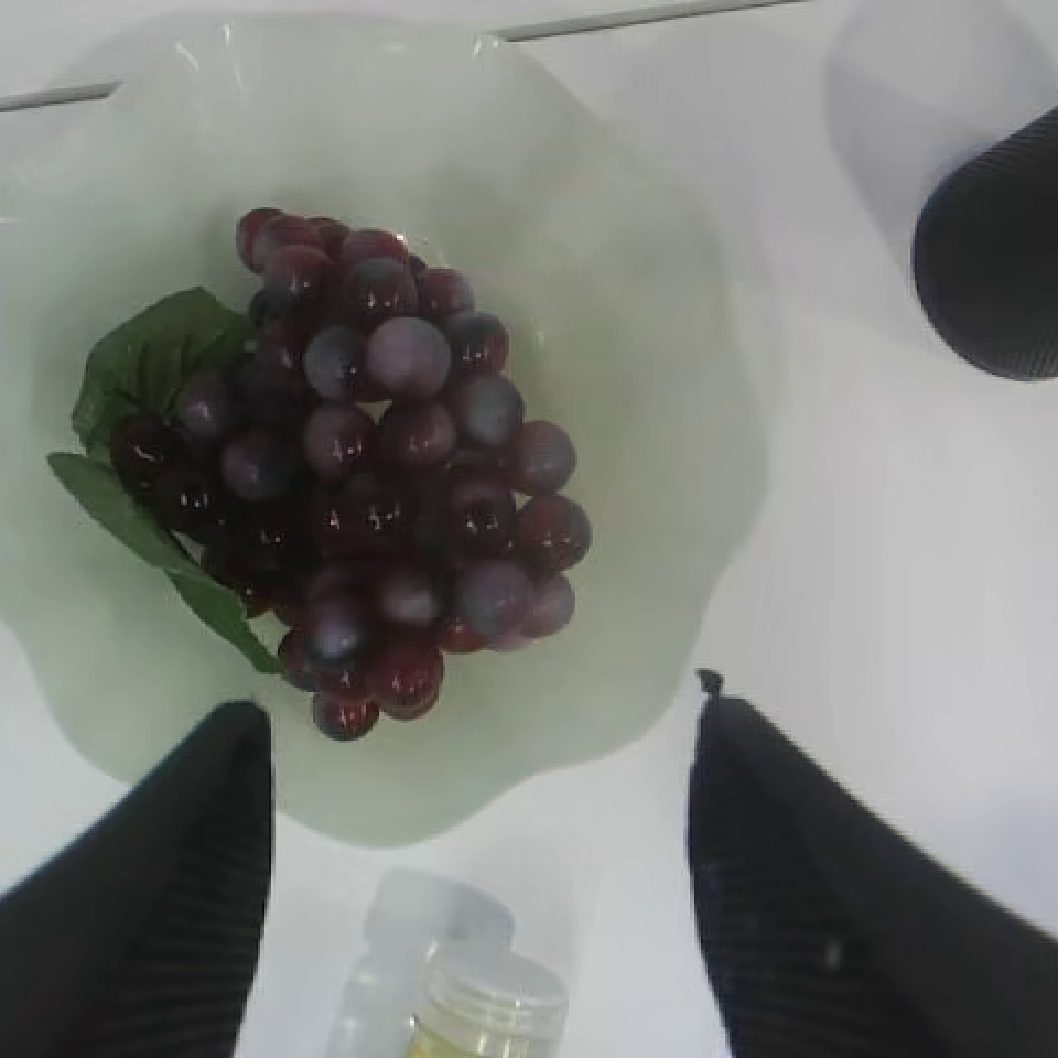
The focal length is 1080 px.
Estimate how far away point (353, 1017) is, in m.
0.323
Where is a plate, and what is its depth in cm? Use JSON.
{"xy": [430, 133], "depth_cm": 31.1}
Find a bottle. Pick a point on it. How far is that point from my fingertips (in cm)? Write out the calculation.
Where the fingertips would meet: pixel (484, 778), depth: about 12.0 cm
Bottle: pixel (494, 1003), depth: about 28.8 cm
Ahead = object depth - fingertip depth = 28.8 - 12.0 = 16.8 cm
Right of the fingertips: about 0.6 cm
Down from the fingertips: about 10.3 cm
Straight-line distance = sqrt(ahead^2 + right^2 + down^2) = sqrt(16.8^2 + 0.6^2 + 10.3^2) = 19.7 cm
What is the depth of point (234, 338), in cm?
29.2
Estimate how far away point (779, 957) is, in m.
0.093
